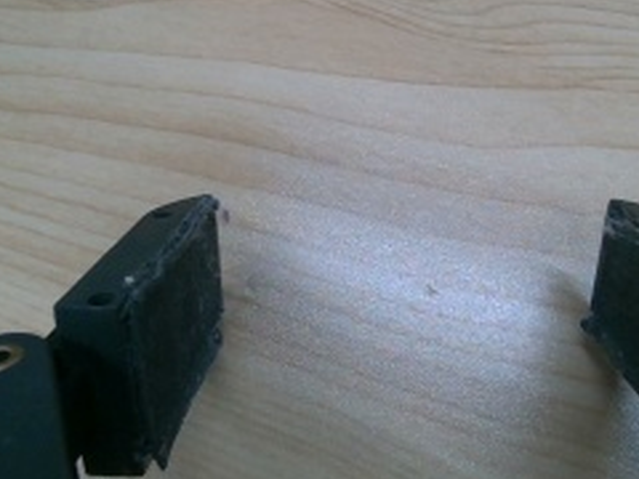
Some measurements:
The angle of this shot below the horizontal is 64°.
